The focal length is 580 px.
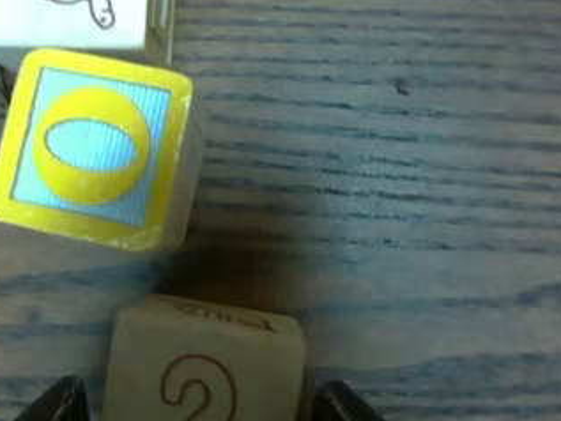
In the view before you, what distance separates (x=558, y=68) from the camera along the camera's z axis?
4.91 inches

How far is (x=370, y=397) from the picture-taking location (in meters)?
0.119

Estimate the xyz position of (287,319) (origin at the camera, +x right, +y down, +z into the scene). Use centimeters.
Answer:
(0.1, 2.1, 11.2)

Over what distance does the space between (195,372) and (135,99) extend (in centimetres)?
4.5

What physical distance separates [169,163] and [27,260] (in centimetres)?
4.9

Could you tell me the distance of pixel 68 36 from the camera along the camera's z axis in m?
0.091

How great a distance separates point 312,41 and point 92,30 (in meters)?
0.049

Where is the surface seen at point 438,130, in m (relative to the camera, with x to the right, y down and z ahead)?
(0.032, -0.017, 0.123)

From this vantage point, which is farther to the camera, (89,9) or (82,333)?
(82,333)

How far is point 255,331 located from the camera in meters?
0.093

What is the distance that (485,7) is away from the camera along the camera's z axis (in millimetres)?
125

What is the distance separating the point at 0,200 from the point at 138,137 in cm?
2.5

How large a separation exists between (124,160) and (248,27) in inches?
1.91

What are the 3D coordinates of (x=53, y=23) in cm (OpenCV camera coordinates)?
(-3.8, -3.1, 9.1)

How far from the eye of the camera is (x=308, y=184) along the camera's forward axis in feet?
0.397

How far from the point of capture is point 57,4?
0.298 feet

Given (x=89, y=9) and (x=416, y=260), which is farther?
(x=416, y=260)

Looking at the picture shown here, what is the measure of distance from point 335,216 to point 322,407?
0.042 m

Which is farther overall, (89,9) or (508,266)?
(508,266)

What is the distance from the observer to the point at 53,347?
11.6 cm

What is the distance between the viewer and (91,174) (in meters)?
0.089
